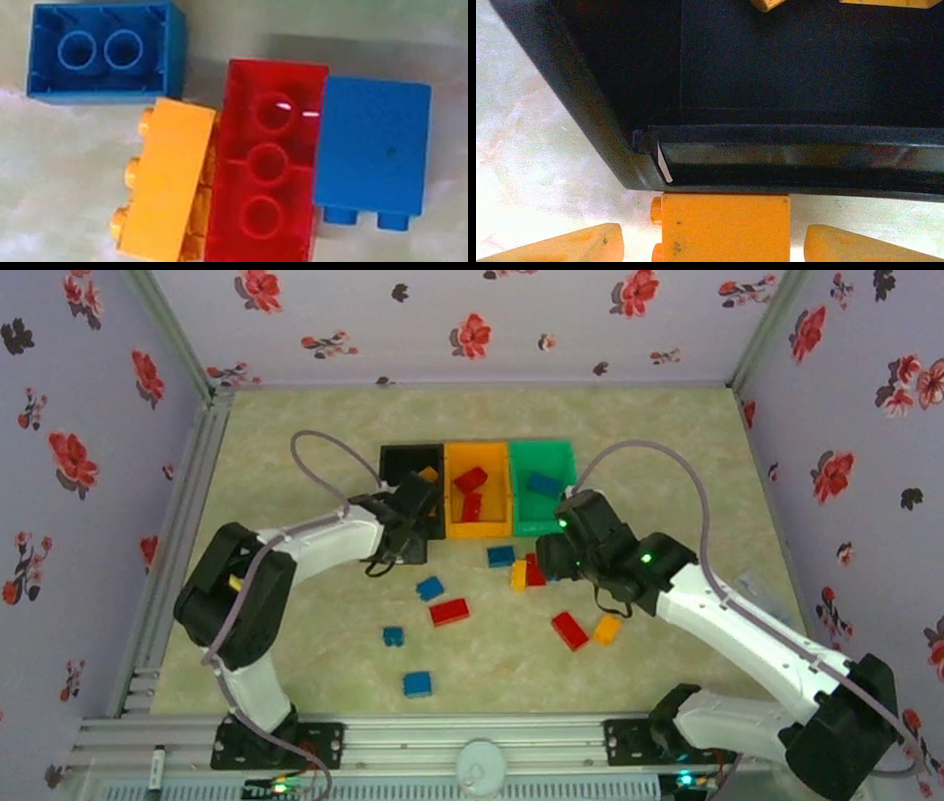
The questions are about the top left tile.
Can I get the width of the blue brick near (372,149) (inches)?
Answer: approximately 1.2 in
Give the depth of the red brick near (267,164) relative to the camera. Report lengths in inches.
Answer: approximately 9.2 in
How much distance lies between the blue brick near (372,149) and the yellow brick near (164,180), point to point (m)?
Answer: approximately 0.063 m
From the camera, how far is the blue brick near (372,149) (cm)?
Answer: approximately 22.0 cm
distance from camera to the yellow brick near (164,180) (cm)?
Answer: approximately 22.5 cm
